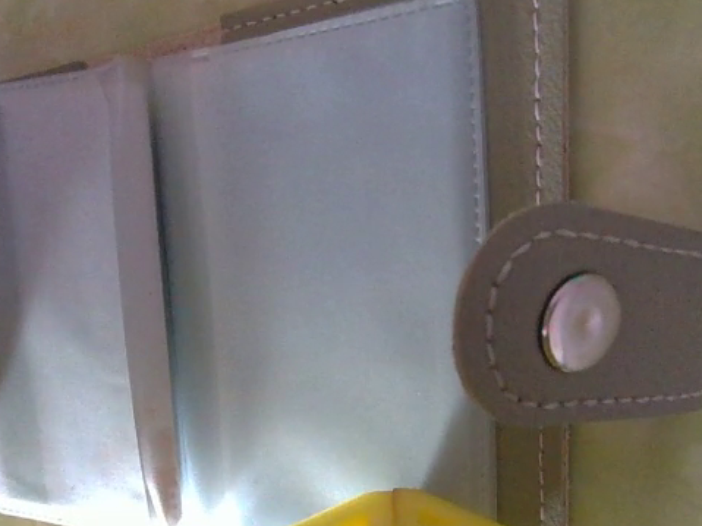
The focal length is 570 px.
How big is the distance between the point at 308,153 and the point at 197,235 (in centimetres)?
2.8

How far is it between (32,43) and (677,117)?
14.0cm

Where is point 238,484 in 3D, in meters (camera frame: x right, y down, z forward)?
(-0.021, 0.042, 0.106)

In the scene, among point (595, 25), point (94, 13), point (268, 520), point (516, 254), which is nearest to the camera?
point (516, 254)

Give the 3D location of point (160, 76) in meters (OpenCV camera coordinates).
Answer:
(-0.034, -0.034, 0.107)

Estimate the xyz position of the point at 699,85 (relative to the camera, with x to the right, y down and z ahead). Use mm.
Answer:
(45, -23, 73)

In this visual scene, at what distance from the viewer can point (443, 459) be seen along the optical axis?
0.284ft

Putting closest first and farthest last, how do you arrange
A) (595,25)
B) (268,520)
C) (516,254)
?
(516,254), (595,25), (268,520)

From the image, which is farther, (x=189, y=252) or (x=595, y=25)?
(x=189, y=252)

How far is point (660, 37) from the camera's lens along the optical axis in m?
0.075

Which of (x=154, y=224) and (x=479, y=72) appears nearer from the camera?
(x=479, y=72)

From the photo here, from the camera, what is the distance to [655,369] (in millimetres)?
66

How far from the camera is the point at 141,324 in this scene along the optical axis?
0.110 m

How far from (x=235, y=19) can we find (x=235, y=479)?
0.087 m

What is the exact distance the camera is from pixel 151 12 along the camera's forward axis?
121mm

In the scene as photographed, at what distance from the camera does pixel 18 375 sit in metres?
0.126

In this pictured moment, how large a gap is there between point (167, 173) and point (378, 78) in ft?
0.147

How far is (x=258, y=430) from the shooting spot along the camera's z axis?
4.05 inches

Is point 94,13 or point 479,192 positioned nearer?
point 479,192

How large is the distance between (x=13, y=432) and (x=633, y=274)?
13.2cm

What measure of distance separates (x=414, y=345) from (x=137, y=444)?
0.062 m

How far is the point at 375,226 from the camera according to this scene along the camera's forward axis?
0.291 ft

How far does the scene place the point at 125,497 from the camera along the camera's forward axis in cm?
11.5
